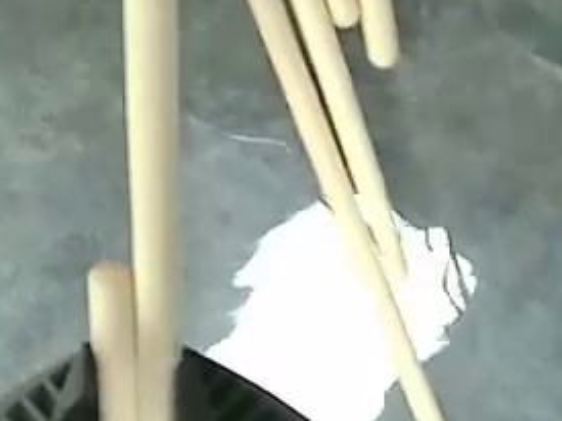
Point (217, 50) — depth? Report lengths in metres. I'd say 0.176 metres.
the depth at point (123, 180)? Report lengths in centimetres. Close to 18.4 centimetres.
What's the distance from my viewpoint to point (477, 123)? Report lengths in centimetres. It's roughly 18.4 centimetres from the lens.
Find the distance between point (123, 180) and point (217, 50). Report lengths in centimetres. My estimate is 3.2 centimetres.
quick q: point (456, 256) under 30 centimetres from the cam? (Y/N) Y
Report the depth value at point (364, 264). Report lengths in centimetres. Approximately 19.3 centimetres.
